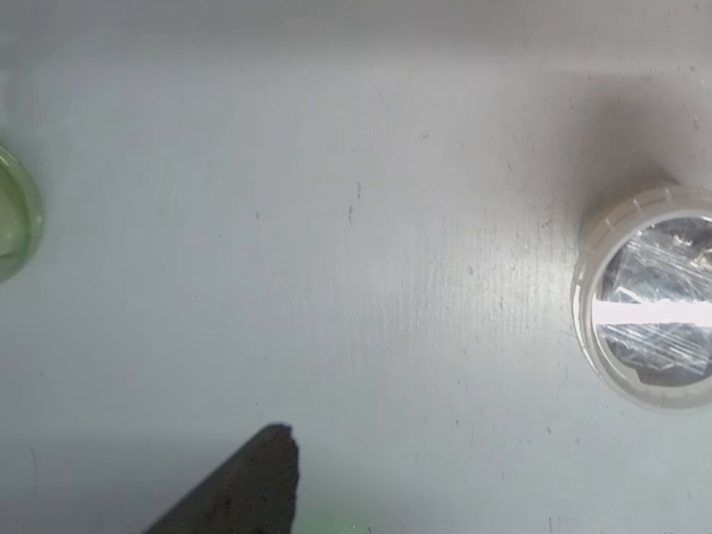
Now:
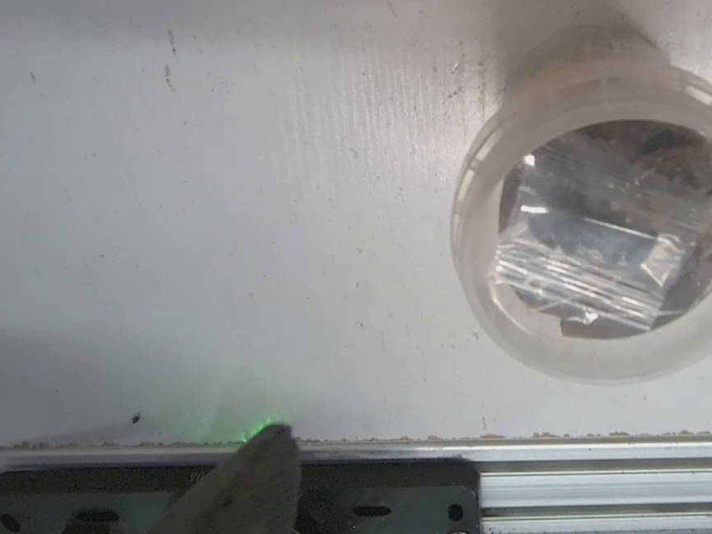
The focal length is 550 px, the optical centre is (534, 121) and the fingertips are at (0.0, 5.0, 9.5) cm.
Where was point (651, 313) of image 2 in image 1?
[704, 361]
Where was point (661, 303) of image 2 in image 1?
[710, 353]
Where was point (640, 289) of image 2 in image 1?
[696, 342]
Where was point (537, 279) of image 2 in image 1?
[627, 333]
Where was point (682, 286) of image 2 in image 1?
out of view
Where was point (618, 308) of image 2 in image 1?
[681, 357]
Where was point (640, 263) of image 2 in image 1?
[695, 322]
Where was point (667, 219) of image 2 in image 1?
[711, 288]
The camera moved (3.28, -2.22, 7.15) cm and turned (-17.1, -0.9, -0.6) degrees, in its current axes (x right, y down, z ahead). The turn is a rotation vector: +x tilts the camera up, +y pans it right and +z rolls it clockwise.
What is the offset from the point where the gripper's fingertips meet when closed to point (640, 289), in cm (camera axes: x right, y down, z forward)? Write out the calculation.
In image 1: (696, 342)
Lens distortion: small, but non-square pixels can throw off triangulation
Depth ≈ 11.8 cm
Right of the camera ≈ 2.2 cm
Down from the camera ≈ 3.4 cm
From the fingertips = (right, down, depth) − fingertips = (2.2, 3.4, 11.8) − (0.0, 5.0, 9.5) = (2.2, -1.6, 2.3) cm
Is that point where the fingertips would close? no
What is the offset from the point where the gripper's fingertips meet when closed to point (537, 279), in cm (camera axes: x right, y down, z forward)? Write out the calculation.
In image 1: (627, 333)
Lens distortion: small, but non-square pixels can throw off triangulation
Depth ≈ 12.1 cm
Right of the camera ≈ 0.0 cm
Down from the camera ≈ 3.2 cm
From the fingertips = (right, down, depth) − fingertips = (0.0, 3.2, 12.1) − (0.0, 5.0, 9.5) = (0.0, -1.8, 2.6) cm
Is that point where the fingertips would close? no
